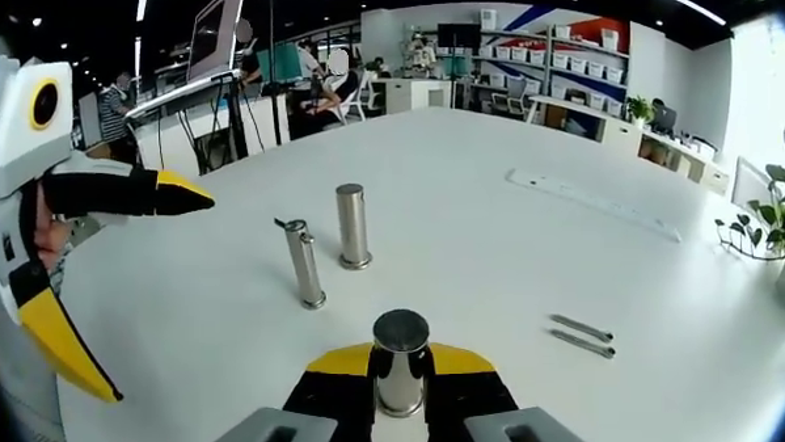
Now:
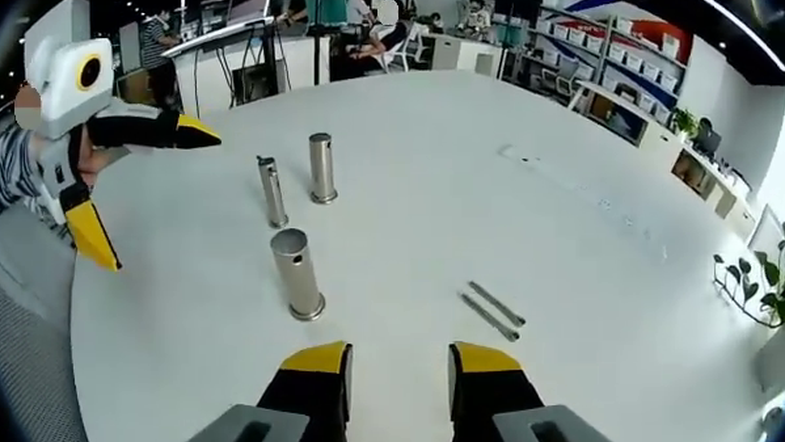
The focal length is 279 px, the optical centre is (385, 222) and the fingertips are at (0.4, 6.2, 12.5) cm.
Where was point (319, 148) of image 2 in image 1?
[349, 202]
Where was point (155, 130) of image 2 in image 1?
[129, 191]
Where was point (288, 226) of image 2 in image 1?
[328, 305]
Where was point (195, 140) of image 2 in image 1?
[182, 204]
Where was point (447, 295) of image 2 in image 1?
[533, 333]
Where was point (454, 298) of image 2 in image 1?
[541, 335]
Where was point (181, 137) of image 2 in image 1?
[162, 199]
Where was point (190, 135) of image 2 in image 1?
[174, 197]
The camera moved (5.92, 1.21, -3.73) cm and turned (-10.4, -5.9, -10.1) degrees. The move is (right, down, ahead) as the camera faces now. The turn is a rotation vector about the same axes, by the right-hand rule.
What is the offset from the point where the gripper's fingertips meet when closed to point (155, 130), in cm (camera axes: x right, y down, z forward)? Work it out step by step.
Same point in image 1: (129, 191)
Lens distortion: too large to triangulate
Estimated depth ≈ 17.1 cm
Right of the camera ≈ -20.2 cm
Down from the camera ≈ -8.1 cm
Offset = (right, down, depth) - fingertips = (-20.2, -8.1, 17.1) - (0.4, 6.2, 12.5) = (-20.6, -14.3, 4.6) cm
Between the fingers? no
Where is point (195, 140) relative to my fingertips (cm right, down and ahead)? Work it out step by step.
Same point in image 1: (182, 204)
Lens distortion: too large to triangulate
Estimated depth ≈ 20.1 cm
Right of the camera ≈ -17.1 cm
Down from the camera ≈ -7.4 cm
Offset = (right, down, depth) - fingertips = (-17.1, -7.4, 20.1) - (0.4, 6.2, 12.5) = (-17.5, -13.6, 7.6) cm
Between the fingers? no
